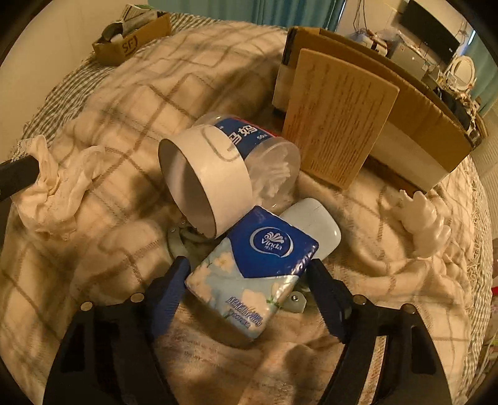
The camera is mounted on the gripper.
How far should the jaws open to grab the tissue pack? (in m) 0.049 meters
